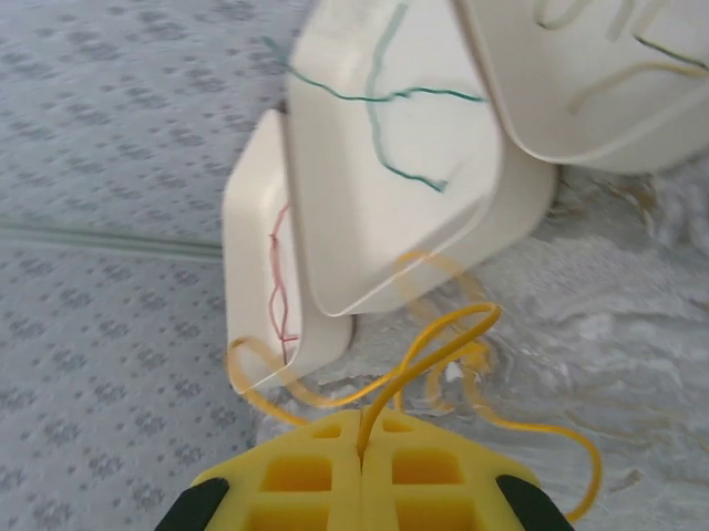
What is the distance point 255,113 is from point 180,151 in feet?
0.471

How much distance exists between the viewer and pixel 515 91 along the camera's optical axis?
0.883ft

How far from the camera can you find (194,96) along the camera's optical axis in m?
0.597

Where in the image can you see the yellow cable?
(465, 323)

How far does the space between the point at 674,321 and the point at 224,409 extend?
2.531 ft

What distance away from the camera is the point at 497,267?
0.346 meters

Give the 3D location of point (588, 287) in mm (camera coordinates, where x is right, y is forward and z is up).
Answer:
(153, 282, -14)

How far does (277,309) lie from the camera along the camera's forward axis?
2.289 feet

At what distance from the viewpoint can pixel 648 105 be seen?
0.256 m

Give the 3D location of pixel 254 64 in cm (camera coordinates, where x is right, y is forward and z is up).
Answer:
(-13.4, 56.6, 26.5)

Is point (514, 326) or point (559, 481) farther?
point (514, 326)

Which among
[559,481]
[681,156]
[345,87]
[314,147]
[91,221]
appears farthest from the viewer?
[91,221]

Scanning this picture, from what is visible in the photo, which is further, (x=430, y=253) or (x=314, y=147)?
(x=314, y=147)

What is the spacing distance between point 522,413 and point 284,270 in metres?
0.457

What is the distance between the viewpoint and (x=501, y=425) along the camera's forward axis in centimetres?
33.0

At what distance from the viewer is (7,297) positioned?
0.728 m

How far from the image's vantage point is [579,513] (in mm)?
262

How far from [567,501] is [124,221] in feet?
2.748
